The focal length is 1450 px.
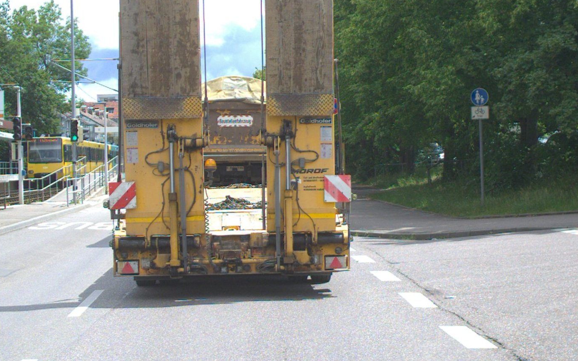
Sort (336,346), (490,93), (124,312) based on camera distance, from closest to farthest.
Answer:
(336,346) < (124,312) < (490,93)

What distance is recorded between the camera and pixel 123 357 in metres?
11.0

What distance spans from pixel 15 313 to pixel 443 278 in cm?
567

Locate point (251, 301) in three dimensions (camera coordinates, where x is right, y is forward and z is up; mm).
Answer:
(-396, 15204, -1270)

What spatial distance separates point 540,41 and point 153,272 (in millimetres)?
19030

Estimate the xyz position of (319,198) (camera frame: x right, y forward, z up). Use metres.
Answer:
(0.32, 14.93, -0.18)

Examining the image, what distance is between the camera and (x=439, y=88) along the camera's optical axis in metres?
33.9

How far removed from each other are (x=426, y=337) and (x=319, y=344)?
98 cm

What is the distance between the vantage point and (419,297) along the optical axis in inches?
608

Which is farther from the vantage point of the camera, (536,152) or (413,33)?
(536,152)

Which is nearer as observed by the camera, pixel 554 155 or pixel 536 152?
pixel 554 155

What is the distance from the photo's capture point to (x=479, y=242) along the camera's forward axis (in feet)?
80.5

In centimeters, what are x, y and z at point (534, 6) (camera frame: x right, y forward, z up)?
(533, 3162, 375)

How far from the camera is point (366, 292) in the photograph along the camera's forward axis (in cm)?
1605

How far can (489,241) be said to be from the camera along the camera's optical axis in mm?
23904

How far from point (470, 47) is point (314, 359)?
2423 cm

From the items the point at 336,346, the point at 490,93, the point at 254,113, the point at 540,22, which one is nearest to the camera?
the point at 336,346

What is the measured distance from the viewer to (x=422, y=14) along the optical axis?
3758 centimetres

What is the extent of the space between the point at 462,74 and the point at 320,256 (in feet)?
64.0

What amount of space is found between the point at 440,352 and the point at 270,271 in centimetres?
408

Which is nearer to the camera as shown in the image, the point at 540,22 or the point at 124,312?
the point at 124,312

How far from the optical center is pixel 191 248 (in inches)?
585

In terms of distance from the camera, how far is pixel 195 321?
13.4 m
